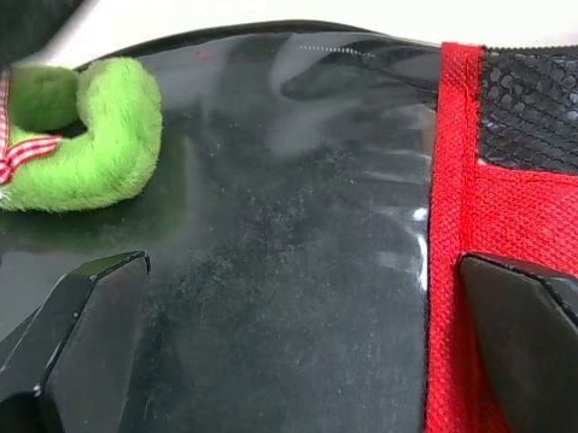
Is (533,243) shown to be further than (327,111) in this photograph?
No

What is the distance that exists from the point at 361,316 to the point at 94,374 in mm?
57

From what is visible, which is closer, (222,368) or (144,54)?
(222,368)

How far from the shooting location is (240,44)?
0.171 metres

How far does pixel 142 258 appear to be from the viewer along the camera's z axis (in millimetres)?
103

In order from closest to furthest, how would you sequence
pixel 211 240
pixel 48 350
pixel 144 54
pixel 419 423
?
pixel 48 350, pixel 419 423, pixel 211 240, pixel 144 54

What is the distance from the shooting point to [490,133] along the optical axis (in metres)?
0.134

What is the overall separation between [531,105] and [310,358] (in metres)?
0.095

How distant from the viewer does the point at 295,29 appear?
0.558 feet

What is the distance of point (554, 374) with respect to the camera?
0.244 ft

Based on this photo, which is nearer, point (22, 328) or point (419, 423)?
point (22, 328)

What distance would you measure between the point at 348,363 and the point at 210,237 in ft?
0.159

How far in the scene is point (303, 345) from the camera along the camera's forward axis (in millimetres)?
103

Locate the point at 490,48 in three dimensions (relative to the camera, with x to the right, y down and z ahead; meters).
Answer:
(0.058, -0.049, 0.143)

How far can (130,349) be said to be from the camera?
0.302ft

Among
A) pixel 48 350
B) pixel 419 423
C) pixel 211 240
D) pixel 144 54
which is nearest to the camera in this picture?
pixel 48 350

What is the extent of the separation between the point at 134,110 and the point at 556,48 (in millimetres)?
122

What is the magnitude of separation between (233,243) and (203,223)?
11 millimetres

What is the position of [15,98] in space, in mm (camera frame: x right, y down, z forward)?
(-88, -38, 149)

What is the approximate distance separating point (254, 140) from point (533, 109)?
0.079 metres

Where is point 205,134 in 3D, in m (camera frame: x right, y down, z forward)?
(-0.026, -0.025, 0.148)

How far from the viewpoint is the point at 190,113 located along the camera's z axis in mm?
154

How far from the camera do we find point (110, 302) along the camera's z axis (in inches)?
3.13
